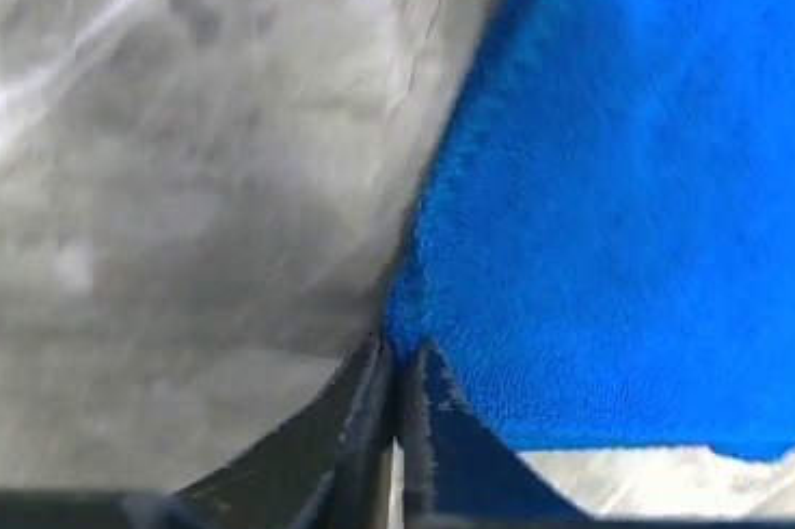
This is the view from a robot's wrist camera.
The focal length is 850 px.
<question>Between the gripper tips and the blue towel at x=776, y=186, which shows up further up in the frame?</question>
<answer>In the frame, the blue towel at x=776, y=186 appears further up.</answer>
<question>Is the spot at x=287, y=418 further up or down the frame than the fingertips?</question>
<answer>The spot at x=287, y=418 is further down in the frame.</answer>
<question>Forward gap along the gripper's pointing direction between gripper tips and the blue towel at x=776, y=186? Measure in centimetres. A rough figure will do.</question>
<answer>To be level with the blue towel at x=776, y=186, the gripper must still advance 4 centimetres.</answer>
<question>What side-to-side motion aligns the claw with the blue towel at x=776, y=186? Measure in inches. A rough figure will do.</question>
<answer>The horizontal offset in the image from the tool tip to the blue towel at x=776, y=186 is 3 inches to the right.</answer>
